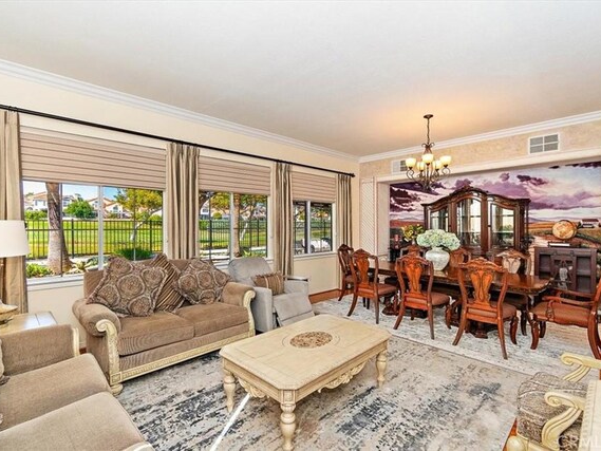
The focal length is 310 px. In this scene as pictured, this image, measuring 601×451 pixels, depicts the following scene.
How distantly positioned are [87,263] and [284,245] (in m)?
2.82

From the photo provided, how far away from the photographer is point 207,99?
3.72 meters

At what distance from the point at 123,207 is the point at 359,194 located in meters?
4.75

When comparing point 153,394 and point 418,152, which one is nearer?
point 153,394

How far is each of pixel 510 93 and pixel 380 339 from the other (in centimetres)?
316

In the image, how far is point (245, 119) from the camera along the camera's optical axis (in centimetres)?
443

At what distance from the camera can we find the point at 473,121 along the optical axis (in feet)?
14.8

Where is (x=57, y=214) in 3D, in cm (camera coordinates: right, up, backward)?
(-263, 11, -328)

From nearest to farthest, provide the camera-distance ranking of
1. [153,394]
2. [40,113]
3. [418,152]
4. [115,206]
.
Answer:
[153,394] < [40,113] < [115,206] < [418,152]

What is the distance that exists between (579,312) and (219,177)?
4584 mm

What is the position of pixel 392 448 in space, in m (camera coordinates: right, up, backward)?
(0.56, -1.36, -1.90)

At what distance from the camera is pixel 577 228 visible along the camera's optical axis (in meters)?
5.32

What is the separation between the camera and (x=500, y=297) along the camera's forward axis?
3.21 metres

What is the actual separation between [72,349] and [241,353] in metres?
1.16

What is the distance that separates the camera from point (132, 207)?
149 inches

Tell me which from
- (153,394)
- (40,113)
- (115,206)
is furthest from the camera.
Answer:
(115,206)

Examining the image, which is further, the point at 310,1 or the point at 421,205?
the point at 421,205

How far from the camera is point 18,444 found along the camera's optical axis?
1.23 metres

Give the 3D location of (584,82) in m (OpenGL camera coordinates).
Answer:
(3.00, 1.51, -3.32)

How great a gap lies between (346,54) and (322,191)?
3493 mm

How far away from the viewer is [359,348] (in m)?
2.34

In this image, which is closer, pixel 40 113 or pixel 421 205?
pixel 40 113

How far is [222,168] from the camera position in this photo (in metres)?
4.52
